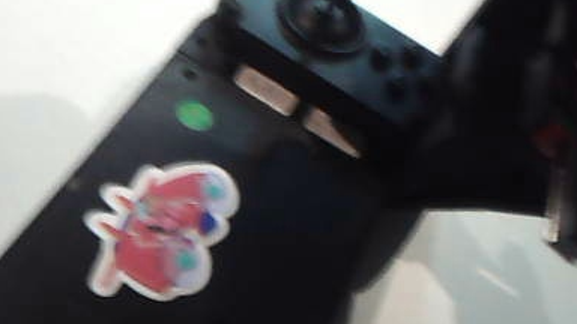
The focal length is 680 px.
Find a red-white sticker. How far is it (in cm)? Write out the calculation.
Location: (163, 230)
Opposite edges: (98, 237), (228, 228)
Apparent span = √((228 − 98)² + (237 − 228)²) = 130 px
Real span ≈ 3.5 cm
Distance = focal length × real span / apparent span = 680 × 3.5 / 130 = 18.3 cm
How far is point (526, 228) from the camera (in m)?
0.278
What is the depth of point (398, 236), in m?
0.248
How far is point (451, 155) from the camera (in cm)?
19.5
